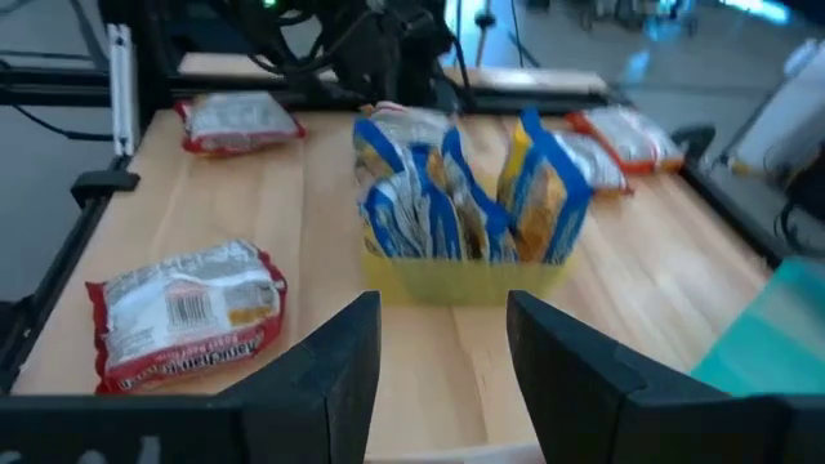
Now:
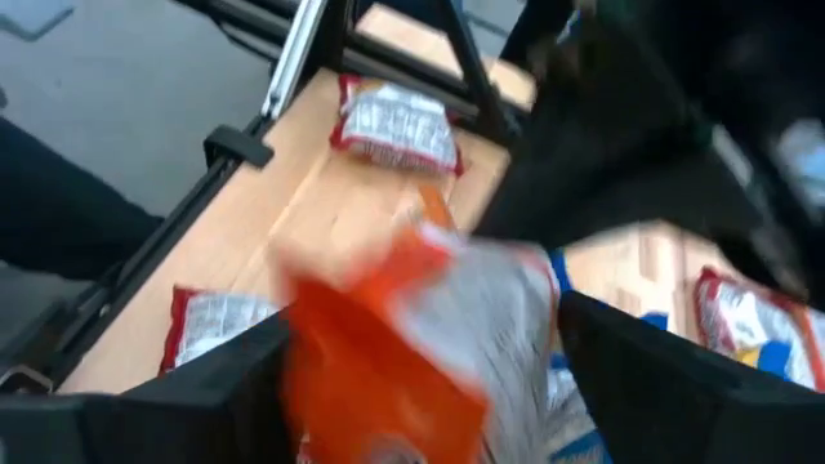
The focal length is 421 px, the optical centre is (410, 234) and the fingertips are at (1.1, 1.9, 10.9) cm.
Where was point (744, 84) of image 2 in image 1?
out of view
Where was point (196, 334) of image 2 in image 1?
[118, 300]
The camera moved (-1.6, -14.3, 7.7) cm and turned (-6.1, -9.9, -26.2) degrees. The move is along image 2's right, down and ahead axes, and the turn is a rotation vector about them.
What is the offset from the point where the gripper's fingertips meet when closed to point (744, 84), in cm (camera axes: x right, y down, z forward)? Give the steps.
Same point in image 1: out of view, so can't triangulate
Depth: about 10.4 cm
Right of the camera: about 8.4 cm
Down from the camera: about -3.8 cm
From the fingertips = (right, down, depth) - fingertips = (8.4, -3.8, 10.4) - (1.1, 1.9, 10.9) = (7.3, -5.7, -0.5) cm
Between the fingers? no
